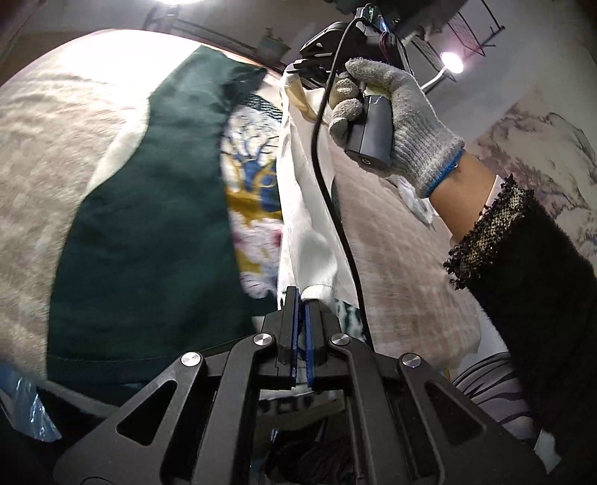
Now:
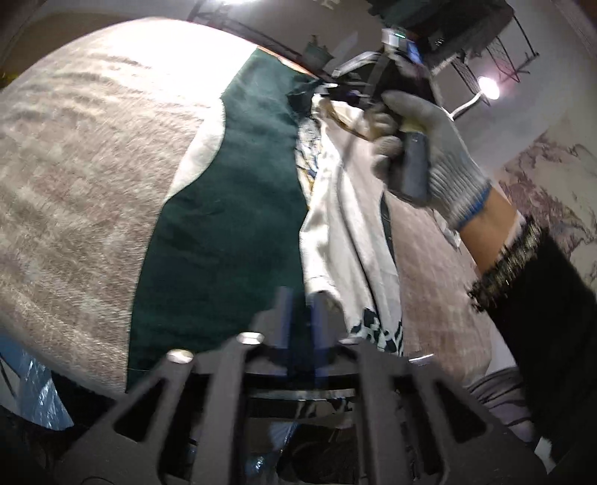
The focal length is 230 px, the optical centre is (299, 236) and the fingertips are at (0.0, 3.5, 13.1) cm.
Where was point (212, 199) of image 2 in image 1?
[124, 195]
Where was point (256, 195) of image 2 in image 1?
[169, 186]
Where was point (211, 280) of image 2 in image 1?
[114, 271]
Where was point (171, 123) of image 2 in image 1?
[98, 129]
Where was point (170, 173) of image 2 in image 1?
[91, 175]
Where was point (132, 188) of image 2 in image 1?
[58, 194]
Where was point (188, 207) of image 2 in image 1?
[99, 205]
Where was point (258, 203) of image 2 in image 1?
[169, 194]
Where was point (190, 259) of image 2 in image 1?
[97, 254]
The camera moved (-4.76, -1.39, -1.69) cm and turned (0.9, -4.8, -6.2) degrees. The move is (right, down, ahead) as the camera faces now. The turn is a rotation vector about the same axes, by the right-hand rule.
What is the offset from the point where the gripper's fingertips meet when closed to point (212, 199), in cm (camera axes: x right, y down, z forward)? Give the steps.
In image 1: (124, 195)
Lens distortion: too large to triangulate
Depth ≈ 15.4 cm
Right of the camera ≈ -6.2 cm
Down from the camera ≈ -2.6 cm
Offset = (right, down, depth) - fingertips = (-6.2, -2.6, 15.4) - (0.0, 3.5, 13.1) = (-6.2, -6.1, 2.3) cm
Between the fingers? no
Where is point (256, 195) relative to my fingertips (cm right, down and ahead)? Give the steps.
In image 1: (169, 186)
Lens distortion: too large to triangulate
Depth ≈ 17.9 cm
Right of the camera = (x - centre x) × depth / focal length = (256 - 299) × 17.9 / 230 = -3.3 cm
Down from the camera = (y - centre y) × depth / focal length = (195 - 236) × 17.9 / 230 = -3.2 cm
Offset = (right, down, depth) - fingertips = (-3.3, -3.2, 17.9) - (0.0, 3.5, 13.1) = (-3.3, -6.7, 4.8) cm
Between the fingers? no
